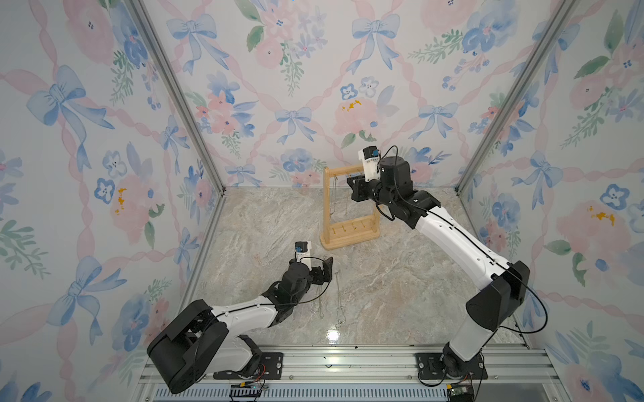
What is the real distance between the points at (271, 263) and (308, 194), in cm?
39.3
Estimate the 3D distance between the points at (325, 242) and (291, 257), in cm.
15.0
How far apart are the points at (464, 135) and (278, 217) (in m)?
0.869
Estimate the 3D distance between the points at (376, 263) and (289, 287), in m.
0.447
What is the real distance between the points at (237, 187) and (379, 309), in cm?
87.0
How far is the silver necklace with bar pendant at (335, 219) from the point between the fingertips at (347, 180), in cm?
35.7
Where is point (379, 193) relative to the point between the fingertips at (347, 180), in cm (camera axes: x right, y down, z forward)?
7.1, 5.2, -13.4
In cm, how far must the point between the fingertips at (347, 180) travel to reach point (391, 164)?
21.9
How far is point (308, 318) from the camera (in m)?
0.851
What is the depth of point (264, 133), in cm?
103.7
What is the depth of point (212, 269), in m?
0.963
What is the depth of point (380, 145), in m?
1.085
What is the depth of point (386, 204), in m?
0.642
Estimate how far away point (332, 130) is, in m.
1.032
